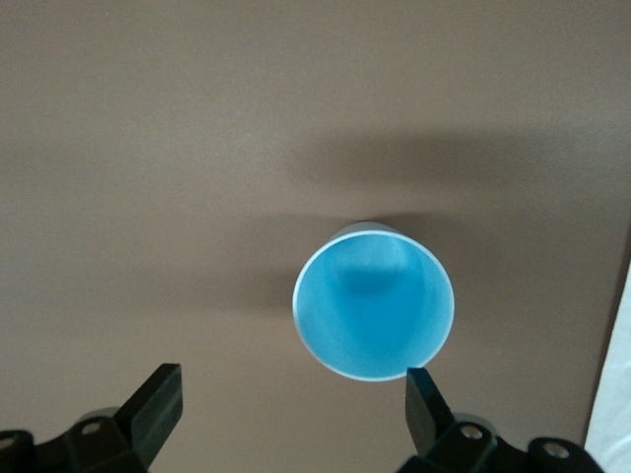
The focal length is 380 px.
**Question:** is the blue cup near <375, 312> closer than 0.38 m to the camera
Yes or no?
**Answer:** yes

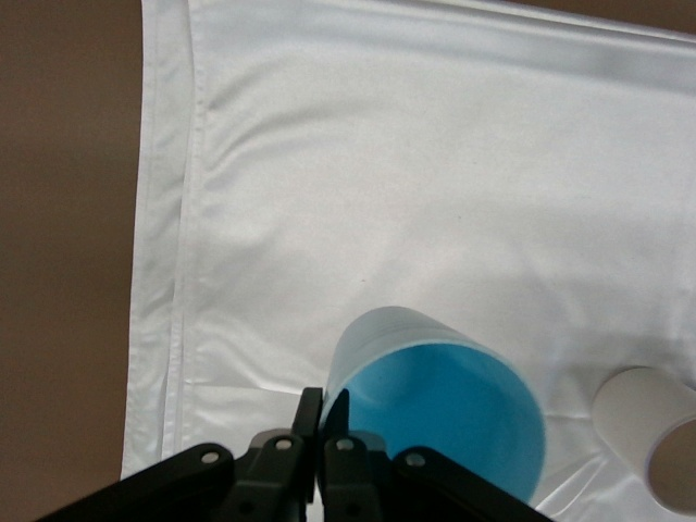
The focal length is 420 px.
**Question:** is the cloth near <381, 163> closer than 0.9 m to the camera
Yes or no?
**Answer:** yes

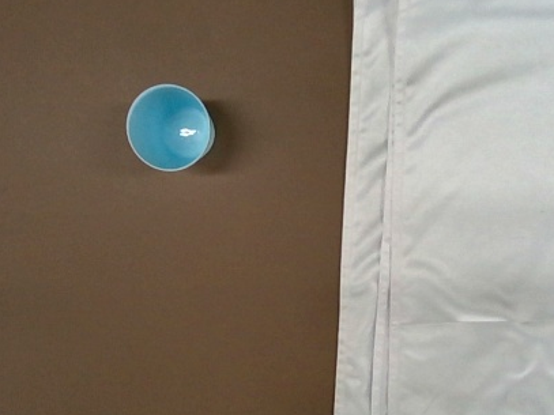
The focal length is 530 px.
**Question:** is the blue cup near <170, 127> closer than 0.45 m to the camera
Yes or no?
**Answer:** no

